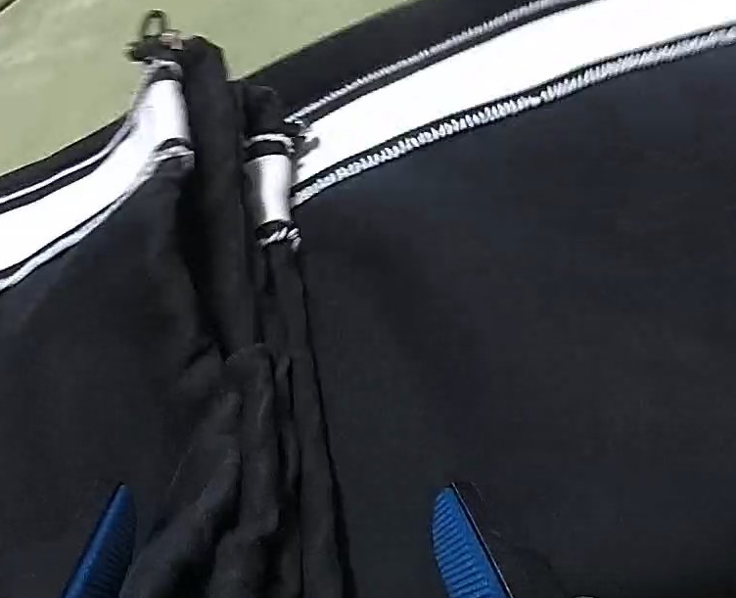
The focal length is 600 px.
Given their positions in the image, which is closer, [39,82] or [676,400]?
[676,400]

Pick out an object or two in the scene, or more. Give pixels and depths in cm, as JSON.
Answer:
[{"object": "pants", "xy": [664, 299], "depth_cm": 11.6}]

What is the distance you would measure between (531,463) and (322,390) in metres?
0.048

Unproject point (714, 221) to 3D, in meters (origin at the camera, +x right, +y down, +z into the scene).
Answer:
(0.082, -0.019, 0.124)

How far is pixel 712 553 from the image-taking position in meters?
0.085

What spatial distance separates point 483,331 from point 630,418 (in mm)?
36

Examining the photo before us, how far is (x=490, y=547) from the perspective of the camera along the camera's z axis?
8.3 cm

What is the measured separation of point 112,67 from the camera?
318 millimetres

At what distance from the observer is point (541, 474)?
0.105 m

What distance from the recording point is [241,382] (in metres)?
0.128

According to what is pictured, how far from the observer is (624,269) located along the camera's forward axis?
0.122m

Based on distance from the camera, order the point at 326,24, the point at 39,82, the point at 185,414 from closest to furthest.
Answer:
1. the point at 185,414
2. the point at 326,24
3. the point at 39,82

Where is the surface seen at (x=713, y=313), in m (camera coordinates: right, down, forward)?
(0.073, 0.002, 0.112)

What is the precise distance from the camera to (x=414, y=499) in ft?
0.361

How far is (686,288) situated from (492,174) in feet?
0.181

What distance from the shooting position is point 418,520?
0.353 feet

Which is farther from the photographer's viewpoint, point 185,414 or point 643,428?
point 185,414

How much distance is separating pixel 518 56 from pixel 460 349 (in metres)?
0.100
